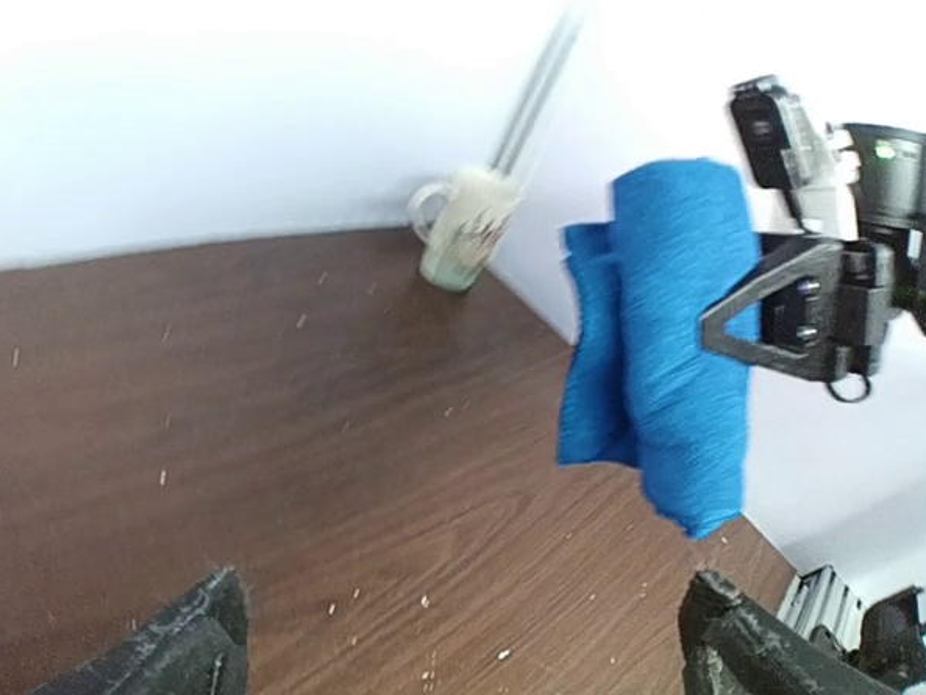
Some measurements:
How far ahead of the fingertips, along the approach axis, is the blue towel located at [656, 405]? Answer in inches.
4.0in
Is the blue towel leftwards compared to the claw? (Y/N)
N
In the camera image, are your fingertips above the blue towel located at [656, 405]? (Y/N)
N
